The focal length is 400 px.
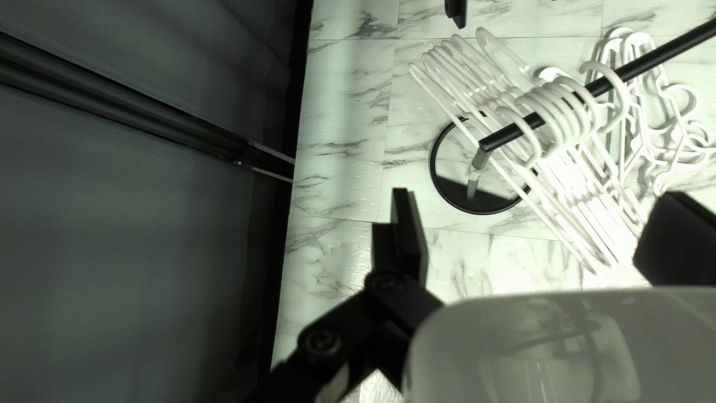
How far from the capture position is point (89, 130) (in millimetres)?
463

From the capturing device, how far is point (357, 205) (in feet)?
2.21

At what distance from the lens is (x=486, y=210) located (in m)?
0.62

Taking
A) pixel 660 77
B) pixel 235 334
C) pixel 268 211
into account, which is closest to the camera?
pixel 660 77

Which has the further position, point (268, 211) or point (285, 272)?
point (268, 211)

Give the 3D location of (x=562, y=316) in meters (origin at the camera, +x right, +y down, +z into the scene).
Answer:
(0.039, 0.020, 0.078)

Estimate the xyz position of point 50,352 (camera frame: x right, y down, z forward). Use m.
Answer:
(-0.325, 0.147, 0.430)

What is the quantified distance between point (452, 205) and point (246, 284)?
422 mm

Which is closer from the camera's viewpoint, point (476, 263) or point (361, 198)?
point (476, 263)

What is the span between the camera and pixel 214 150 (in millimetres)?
673

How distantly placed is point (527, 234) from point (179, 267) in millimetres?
519

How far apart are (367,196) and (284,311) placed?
0.24 metres

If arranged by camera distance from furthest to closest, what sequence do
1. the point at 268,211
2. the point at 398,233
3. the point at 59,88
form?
the point at 268,211 > the point at 59,88 > the point at 398,233

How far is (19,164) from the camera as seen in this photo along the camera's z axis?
1.295 ft

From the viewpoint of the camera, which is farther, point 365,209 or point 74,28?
point 365,209

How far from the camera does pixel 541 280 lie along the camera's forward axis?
0.60 meters

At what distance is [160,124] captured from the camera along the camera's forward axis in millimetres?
549

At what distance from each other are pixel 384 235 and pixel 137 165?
49.9cm

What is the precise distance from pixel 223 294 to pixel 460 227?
42.2 centimetres

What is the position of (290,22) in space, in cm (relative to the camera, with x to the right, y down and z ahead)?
(-14.8, -40.7, 88.0)

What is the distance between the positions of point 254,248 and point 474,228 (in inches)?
16.95

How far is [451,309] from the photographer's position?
82 millimetres

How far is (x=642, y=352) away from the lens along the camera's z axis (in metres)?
0.07
